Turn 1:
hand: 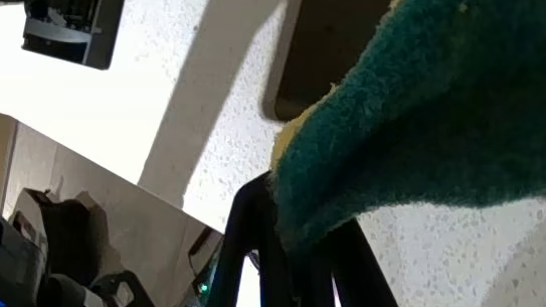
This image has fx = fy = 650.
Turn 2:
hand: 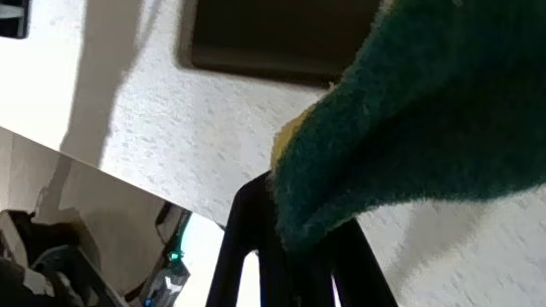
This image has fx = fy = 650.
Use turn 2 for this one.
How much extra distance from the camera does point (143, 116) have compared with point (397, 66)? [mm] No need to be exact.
428 mm
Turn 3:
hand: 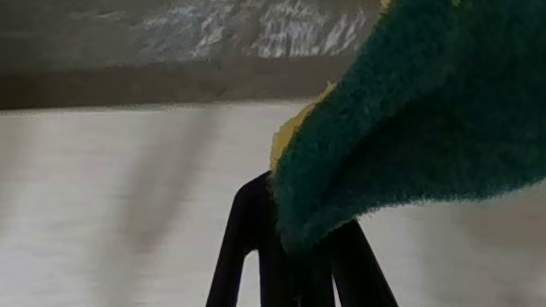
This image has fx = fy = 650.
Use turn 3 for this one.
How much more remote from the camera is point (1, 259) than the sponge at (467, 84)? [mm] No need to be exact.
210 mm
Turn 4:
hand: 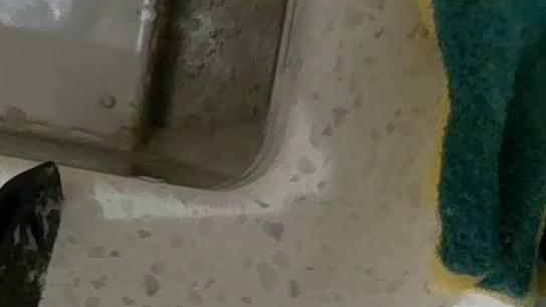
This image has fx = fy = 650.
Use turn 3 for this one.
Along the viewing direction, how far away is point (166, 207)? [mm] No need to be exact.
294 mm
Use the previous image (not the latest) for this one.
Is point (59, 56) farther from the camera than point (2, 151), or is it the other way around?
point (59, 56)
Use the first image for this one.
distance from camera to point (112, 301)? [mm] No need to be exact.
647 mm
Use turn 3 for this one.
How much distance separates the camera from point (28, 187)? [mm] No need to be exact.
316 mm
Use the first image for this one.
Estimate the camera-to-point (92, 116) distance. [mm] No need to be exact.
770 mm
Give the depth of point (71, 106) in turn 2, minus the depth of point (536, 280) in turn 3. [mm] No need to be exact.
378 mm
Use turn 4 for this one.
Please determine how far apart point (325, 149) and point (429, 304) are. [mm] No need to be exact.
42 mm
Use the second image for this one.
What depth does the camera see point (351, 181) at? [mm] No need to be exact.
104 mm
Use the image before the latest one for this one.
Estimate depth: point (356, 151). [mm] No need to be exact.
103 mm
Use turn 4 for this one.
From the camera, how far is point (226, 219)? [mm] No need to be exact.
129 mm
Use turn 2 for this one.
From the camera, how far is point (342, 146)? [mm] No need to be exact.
101 mm
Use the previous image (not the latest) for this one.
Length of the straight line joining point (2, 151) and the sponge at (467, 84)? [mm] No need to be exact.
272 mm
